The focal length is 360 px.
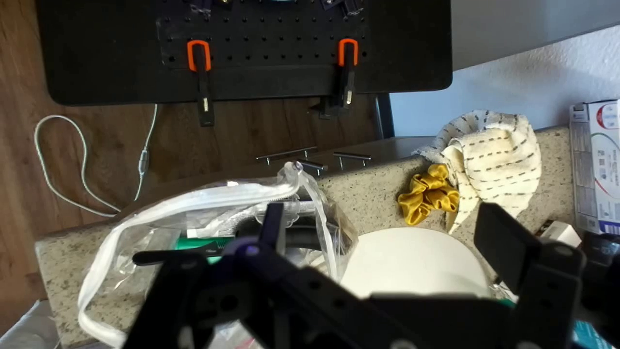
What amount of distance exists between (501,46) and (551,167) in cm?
31.2

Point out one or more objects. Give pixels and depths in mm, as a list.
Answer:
- table [370,198]: 538 mm
- plastic bag [213,195]: 304 mm
- ribbon [427,193]: 540 mm

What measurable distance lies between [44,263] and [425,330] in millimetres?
485

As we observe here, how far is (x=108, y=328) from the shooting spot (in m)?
0.397

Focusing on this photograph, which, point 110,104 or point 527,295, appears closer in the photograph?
point 527,295

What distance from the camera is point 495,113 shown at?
1.876 ft

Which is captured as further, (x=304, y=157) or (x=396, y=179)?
(x=304, y=157)

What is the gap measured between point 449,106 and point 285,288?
1.026m

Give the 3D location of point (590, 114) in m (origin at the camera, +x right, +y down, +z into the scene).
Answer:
(0.449, -0.099, 0.575)

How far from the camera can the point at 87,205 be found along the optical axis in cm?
119.5

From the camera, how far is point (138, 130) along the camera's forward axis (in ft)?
3.996

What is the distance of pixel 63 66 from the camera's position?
450 millimetres

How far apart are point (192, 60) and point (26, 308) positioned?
1.203m

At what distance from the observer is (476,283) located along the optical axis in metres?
0.626

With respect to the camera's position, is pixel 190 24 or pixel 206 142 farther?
pixel 206 142

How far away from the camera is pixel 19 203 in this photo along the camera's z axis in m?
1.145

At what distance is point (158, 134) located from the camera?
1.242 m

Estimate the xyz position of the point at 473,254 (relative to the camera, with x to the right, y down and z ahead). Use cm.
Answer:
(27.6, 13.6, 60.9)
